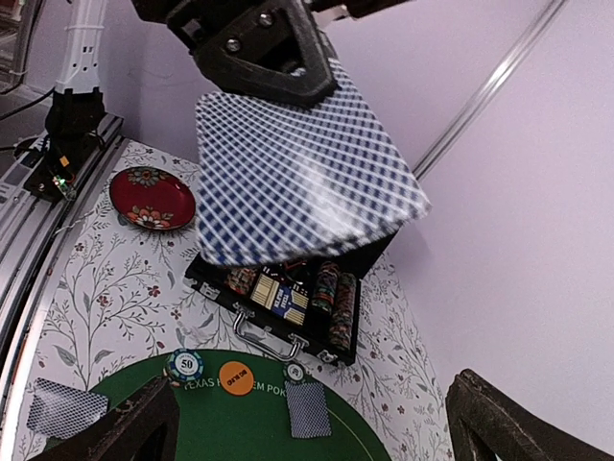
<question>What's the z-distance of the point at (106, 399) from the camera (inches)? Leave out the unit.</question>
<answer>10.7</answer>
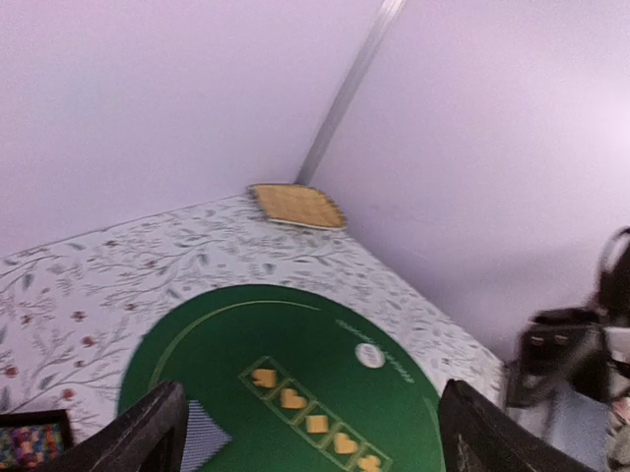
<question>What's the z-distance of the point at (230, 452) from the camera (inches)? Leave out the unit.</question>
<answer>11.9</answer>
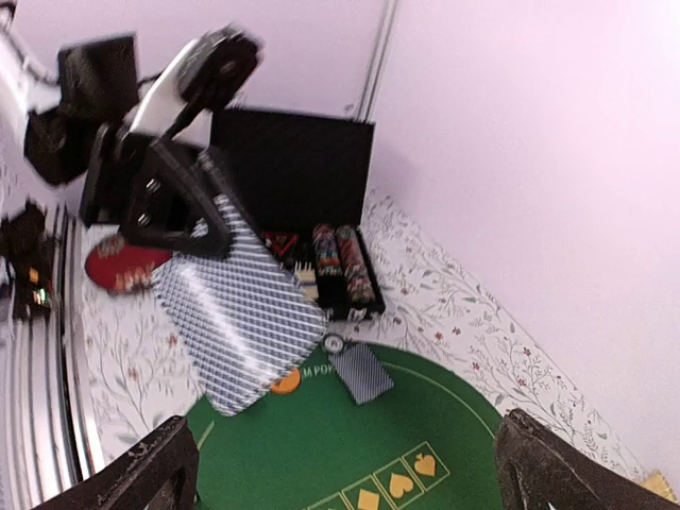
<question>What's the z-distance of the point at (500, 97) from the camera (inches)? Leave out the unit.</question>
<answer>22.4</answer>
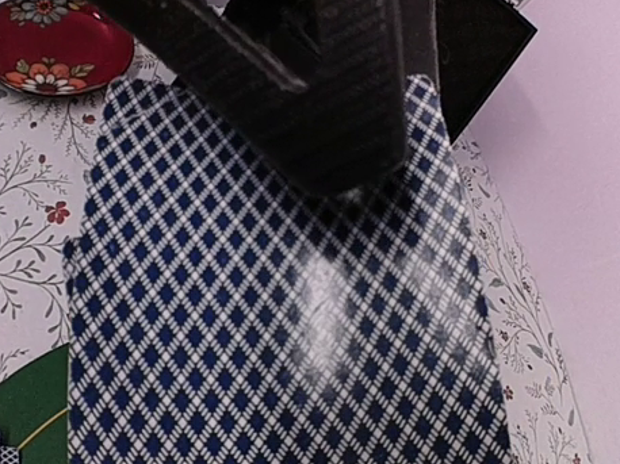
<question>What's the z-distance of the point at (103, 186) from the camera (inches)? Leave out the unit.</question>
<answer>2.5</answer>
